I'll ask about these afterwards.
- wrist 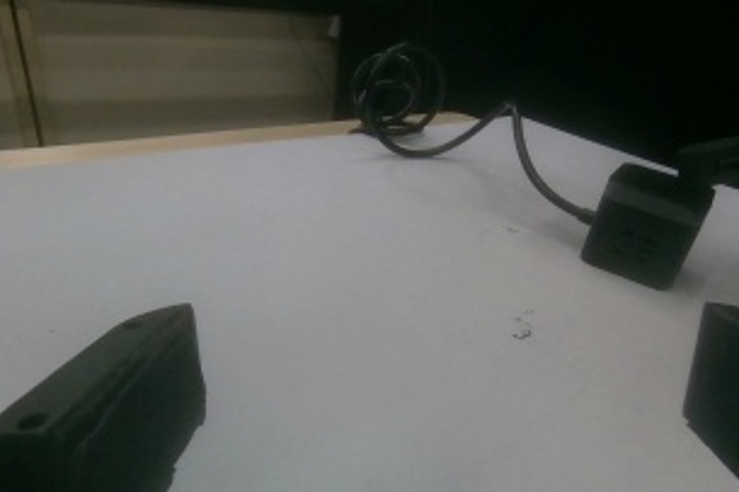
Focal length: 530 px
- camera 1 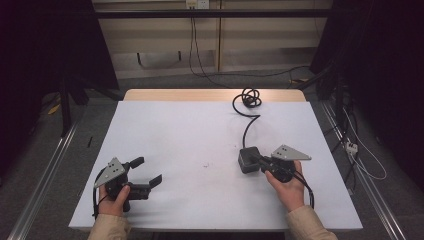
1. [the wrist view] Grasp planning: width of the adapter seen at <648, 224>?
Around 5.7 cm.
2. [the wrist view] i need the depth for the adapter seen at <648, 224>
Around 31.3 cm.
